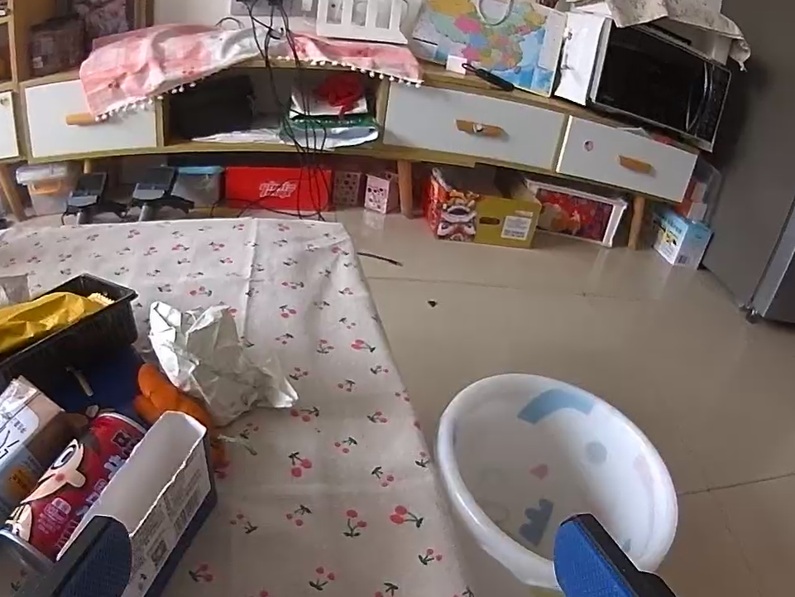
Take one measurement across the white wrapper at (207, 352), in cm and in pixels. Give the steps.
Physical span ≈ 8.8 cm
Opposite edges: (157, 301), (258, 405)
Span in the image = √((258 − 157)² + (405 − 301)²) = 145 px
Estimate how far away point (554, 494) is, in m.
0.436
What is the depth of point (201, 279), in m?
0.427
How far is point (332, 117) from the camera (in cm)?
115.0
